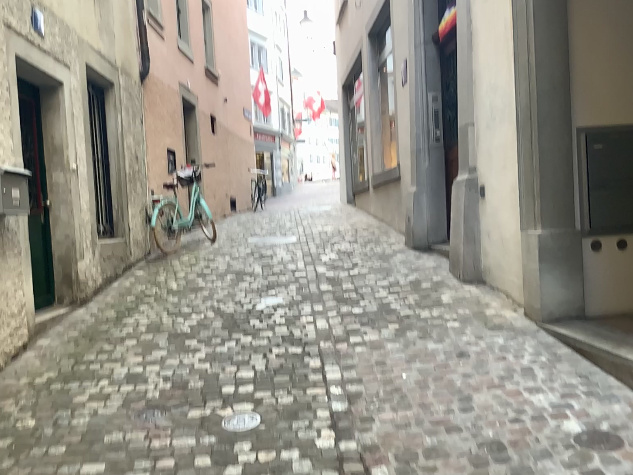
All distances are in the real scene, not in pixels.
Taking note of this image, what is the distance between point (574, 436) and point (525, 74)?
242 centimetres

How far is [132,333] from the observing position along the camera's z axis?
182 inches

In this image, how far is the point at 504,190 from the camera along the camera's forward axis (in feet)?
15.7

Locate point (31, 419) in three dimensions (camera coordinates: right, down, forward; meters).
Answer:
(-1.41, 0.90, 3.16)

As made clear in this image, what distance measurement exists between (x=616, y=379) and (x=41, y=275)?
12.5 ft

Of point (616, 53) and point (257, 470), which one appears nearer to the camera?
point (257, 470)

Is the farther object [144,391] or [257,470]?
[144,391]

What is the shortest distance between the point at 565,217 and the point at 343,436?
2.22m

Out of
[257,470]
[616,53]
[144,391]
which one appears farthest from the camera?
[616,53]

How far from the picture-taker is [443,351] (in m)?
3.85

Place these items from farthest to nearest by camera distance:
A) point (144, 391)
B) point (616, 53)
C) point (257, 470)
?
point (616, 53) > point (144, 391) > point (257, 470)

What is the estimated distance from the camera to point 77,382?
3.66m

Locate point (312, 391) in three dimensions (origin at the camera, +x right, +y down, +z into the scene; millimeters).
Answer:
(-22, 809, 3409)

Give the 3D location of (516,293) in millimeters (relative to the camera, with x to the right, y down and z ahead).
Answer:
(1420, 400, 4658)

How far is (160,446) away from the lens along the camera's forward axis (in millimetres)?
2836

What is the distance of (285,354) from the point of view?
4.03 m

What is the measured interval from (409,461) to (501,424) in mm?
497

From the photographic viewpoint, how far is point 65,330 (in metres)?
4.73

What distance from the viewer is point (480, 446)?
8.75 ft

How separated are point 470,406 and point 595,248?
1776 millimetres

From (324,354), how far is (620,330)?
173 cm

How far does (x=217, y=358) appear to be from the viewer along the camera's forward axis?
13.2ft
